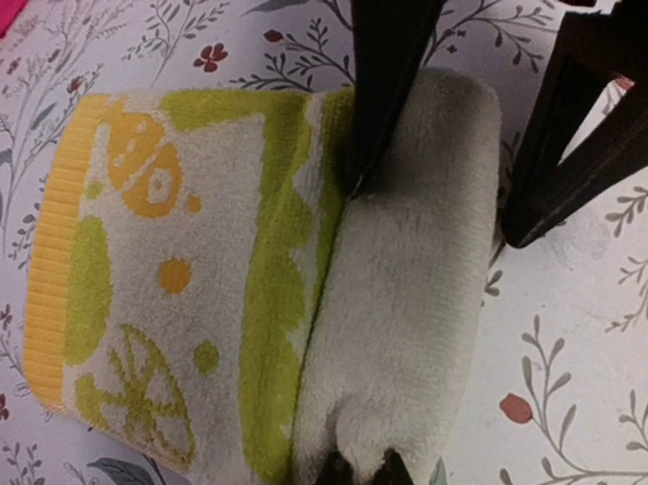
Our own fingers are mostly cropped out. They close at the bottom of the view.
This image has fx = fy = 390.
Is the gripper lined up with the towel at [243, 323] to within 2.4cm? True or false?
False

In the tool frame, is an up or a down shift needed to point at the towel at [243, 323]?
Up

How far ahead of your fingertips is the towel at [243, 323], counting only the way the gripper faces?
0.026m

